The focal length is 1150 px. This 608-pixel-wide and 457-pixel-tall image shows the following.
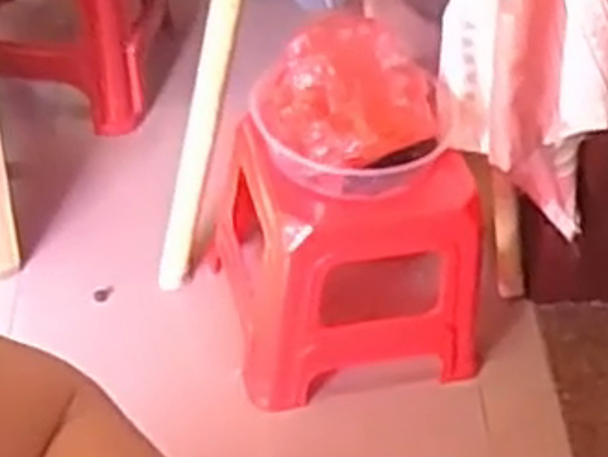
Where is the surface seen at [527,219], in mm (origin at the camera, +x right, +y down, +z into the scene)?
(314, -13, 1607)

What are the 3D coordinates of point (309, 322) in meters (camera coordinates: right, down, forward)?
(0.007, 0.112, 1.369)

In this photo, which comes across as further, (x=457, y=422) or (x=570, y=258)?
(x=570, y=258)

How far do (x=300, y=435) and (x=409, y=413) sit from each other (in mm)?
142

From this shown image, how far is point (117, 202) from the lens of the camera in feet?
5.468

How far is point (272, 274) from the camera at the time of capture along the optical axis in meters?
1.349

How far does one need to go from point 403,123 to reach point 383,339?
0.893 ft

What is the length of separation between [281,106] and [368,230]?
174 mm

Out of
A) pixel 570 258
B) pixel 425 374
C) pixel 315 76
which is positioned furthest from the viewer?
pixel 570 258

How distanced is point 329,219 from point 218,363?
28.7cm

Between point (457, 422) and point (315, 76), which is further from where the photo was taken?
point (457, 422)

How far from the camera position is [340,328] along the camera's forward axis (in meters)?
1.386

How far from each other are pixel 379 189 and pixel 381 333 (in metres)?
0.200

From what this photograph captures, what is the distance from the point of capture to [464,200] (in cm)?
135.9

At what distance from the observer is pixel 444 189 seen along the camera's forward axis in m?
1.365

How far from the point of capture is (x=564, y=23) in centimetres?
121.2

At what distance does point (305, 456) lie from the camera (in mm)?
1465

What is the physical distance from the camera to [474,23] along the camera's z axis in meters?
1.359

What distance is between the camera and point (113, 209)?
1.668 m

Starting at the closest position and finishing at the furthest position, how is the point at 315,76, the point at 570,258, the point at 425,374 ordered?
the point at 315,76, the point at 425,374, the point at 570,258

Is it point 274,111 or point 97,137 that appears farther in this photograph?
point 97,137

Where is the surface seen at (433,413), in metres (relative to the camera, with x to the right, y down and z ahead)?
(0.165, 0.236, 1.458)

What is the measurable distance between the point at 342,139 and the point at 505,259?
1.502 feet
